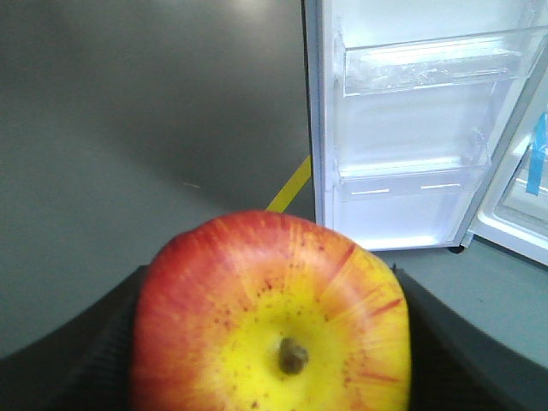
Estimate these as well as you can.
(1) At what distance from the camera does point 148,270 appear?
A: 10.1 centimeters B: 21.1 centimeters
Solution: A
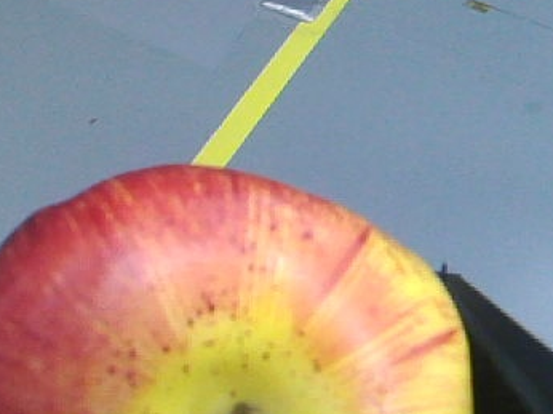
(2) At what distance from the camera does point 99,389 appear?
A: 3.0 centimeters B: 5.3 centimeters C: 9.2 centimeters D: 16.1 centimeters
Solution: C
